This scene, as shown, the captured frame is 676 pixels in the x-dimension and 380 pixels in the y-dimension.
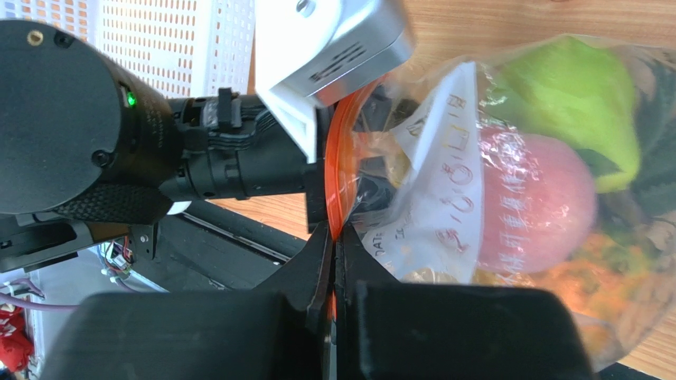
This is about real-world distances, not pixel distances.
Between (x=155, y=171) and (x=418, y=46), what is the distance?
231 mm

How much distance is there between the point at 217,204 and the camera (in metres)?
0.424

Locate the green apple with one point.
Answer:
(571, 102)

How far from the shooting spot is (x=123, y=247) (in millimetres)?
523

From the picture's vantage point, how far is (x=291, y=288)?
0.079 m

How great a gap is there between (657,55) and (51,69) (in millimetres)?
323

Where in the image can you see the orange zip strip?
(340, 158)

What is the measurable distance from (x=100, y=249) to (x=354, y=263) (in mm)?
620

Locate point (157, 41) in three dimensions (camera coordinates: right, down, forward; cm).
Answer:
(-21.8, -18.1, 41.6)

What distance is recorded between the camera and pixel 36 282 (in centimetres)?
69.8

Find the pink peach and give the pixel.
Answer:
[532, 198]

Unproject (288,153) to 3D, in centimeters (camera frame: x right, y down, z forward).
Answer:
(-2.2, -1.8, 17.0)

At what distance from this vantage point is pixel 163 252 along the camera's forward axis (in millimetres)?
487

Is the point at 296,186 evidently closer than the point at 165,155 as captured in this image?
No

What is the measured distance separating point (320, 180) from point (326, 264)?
0.054 m

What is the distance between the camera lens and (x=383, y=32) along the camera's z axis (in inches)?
4.24

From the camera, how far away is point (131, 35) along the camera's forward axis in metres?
0.434

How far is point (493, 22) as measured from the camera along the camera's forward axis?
0.258 metres

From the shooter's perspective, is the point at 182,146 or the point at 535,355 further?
the point at 182,146
